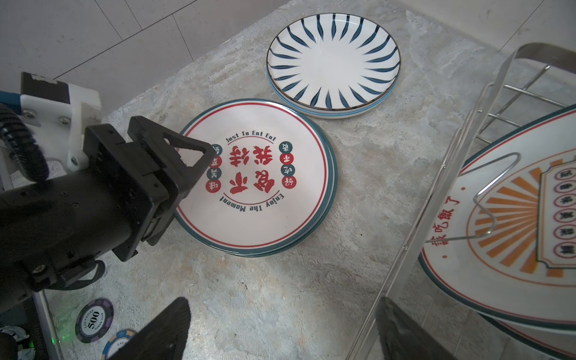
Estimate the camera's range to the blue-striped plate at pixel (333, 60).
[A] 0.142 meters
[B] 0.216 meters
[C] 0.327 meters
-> C
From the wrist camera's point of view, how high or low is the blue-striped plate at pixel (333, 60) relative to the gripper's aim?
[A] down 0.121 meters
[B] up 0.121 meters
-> B
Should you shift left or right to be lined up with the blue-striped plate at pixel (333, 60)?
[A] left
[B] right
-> B
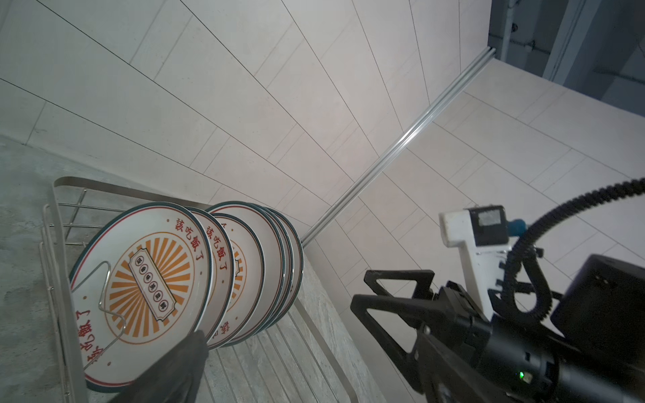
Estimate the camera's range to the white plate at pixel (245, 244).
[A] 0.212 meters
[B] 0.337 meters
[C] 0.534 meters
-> B
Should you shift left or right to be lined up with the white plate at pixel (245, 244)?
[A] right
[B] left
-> B
